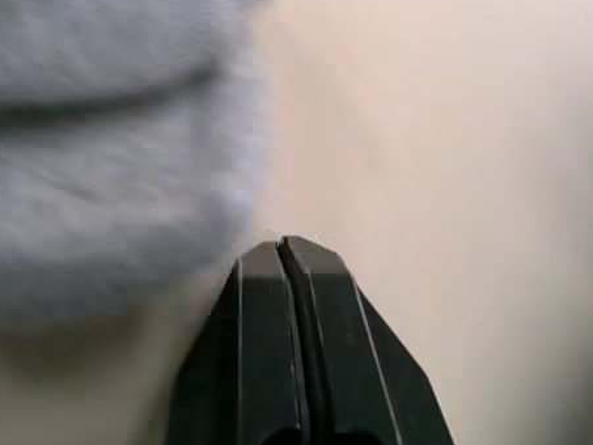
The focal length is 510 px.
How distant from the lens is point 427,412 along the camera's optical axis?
61 millimetres

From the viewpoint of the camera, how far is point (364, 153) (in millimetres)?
111

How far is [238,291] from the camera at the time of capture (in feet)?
0.23

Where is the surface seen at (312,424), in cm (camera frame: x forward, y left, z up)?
(6.0, -0.2, -2.3)

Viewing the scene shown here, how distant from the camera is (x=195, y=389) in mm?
60

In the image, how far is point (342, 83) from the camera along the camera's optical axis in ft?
0.37

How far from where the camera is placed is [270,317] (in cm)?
6.7

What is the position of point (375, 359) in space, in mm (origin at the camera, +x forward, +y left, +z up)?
(65, -10, -17)

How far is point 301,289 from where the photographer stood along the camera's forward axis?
72 mm

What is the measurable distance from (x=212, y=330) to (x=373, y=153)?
0.06 metres

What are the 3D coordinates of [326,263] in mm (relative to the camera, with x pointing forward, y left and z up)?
(77, -4, -6)

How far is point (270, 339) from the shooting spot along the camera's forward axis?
0.06 m

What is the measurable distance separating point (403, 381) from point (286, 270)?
23 millimetres

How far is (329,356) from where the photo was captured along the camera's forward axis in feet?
0.21
